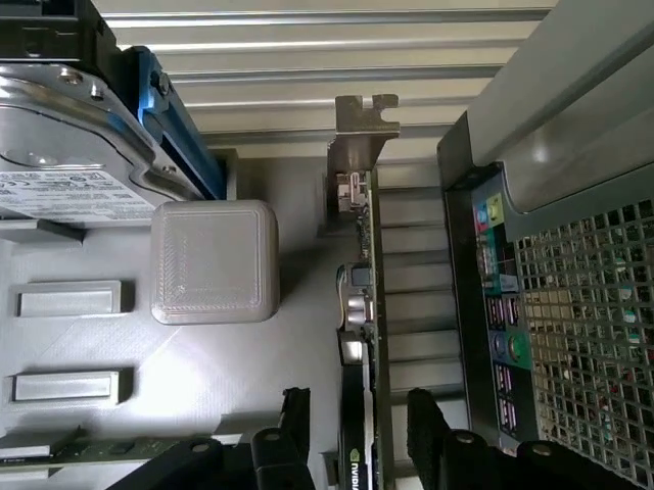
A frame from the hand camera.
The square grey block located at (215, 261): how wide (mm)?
29
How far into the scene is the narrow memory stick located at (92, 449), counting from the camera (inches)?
7.9
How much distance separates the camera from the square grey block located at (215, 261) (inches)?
3.6
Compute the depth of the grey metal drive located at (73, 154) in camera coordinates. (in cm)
12.1
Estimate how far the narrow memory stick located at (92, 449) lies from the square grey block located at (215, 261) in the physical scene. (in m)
0.174
